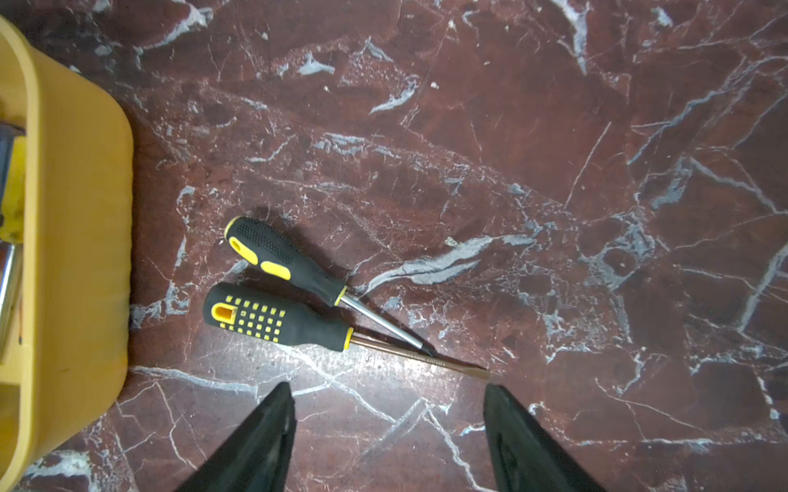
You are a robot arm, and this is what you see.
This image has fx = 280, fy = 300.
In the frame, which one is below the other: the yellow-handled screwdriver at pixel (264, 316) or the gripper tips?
the gripper tips
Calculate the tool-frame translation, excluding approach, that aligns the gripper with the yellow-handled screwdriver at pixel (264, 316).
left: 77 mm and down: 27 mm
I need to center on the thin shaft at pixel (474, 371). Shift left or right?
right
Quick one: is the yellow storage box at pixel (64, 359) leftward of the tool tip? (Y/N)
Y
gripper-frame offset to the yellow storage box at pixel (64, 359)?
left: 176 mm, down: 33 mm and forward: 43 mm
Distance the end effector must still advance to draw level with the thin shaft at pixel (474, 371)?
70 mm
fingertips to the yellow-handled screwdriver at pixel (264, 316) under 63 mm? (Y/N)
N
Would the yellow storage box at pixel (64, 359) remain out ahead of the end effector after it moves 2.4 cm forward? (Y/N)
Y
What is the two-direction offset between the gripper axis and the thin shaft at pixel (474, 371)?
right: 58 mm and down: 70 mm
